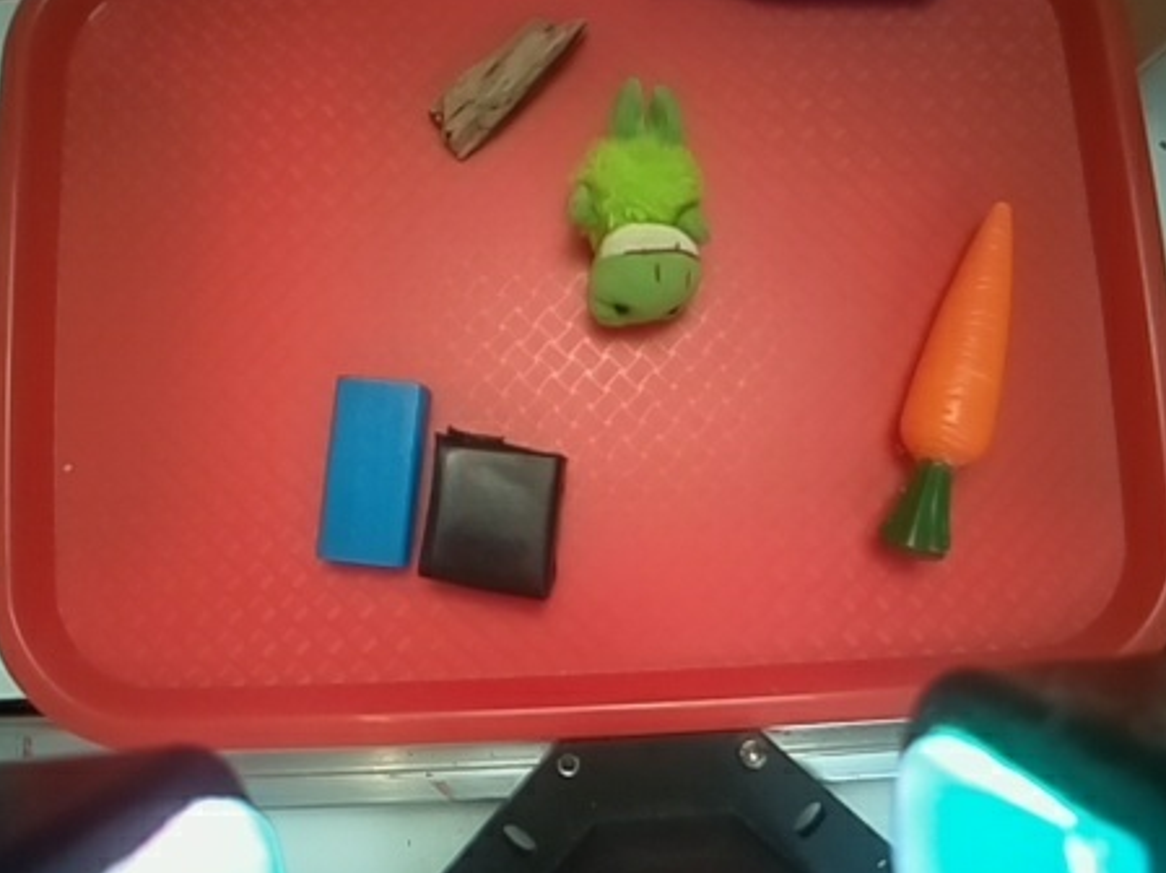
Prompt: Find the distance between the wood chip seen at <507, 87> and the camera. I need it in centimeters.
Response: approximately 29.4cm

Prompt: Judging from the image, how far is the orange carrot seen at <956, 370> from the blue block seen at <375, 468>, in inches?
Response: approximately 7.7in

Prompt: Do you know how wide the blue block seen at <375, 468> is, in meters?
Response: approximately 0.030m

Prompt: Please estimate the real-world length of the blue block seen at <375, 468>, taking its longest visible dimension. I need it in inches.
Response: approximately 2.4in

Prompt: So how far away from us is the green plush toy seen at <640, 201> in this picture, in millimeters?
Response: approximately 273mm

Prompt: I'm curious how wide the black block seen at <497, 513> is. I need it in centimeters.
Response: approximately 4.2cm

